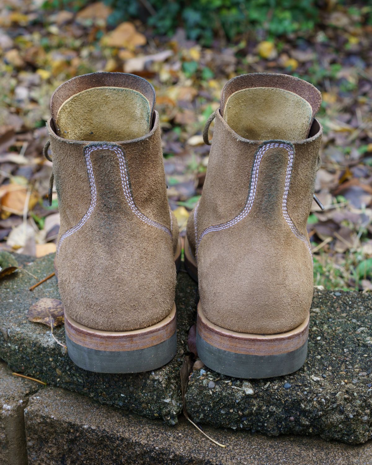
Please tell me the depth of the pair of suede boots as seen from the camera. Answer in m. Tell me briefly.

About 0.487 m.

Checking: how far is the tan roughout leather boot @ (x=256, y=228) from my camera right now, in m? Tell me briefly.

0.464 m, roughly.

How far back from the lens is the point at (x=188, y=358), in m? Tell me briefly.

I'd estimate 0.498 m.

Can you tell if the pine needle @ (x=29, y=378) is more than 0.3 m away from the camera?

yes

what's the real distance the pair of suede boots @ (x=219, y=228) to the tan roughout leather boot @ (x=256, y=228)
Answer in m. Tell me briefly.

Approximately 0.033 m.

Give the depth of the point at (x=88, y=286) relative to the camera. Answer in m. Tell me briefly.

It's 0.457 m away.

